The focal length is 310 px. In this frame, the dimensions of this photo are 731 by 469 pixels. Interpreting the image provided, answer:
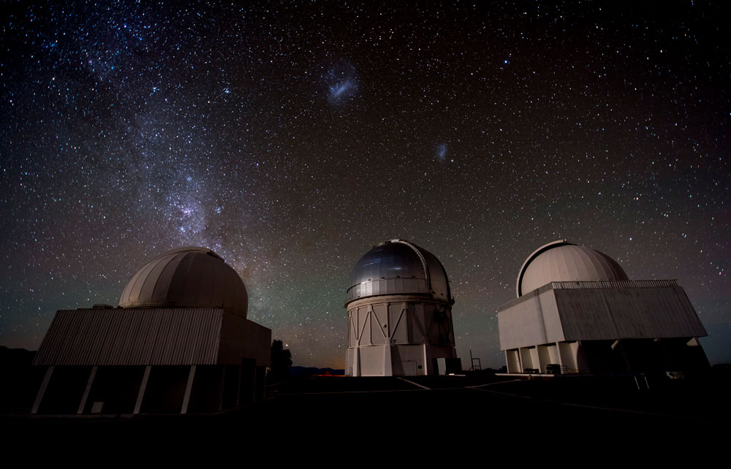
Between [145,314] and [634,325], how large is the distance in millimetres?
25830

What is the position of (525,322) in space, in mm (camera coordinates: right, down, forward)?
(11824, 6491, 22625)

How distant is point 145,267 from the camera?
1457cm

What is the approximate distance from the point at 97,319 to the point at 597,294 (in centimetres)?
2613

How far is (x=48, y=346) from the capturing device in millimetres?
11227

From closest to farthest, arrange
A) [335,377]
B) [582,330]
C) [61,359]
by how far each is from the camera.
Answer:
[61,359], [582,330], [335,377]

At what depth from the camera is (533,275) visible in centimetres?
2595

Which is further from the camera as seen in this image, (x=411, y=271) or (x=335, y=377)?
(x=411, y=271)

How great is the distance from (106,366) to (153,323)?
2323mm

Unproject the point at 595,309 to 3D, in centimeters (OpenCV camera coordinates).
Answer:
(1433, 467, 1914)

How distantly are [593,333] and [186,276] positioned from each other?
890 inches

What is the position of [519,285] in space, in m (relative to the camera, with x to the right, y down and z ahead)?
(13.70, 4.52, 27.34)

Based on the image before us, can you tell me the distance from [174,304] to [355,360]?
60.7 ft

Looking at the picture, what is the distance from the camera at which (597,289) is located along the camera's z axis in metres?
19.6

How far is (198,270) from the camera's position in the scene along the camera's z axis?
14.2 m

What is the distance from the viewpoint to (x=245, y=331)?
13.1 metres

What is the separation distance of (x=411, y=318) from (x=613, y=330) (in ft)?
47.1

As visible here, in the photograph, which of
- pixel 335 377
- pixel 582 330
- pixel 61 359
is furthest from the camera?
pixel 335 377

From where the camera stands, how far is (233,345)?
12.0 meters

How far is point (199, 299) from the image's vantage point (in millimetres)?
13602

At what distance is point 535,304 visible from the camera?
21.5m

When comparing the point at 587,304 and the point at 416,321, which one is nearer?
the point at 587,304

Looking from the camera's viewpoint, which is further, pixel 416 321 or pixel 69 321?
pixel 416 321
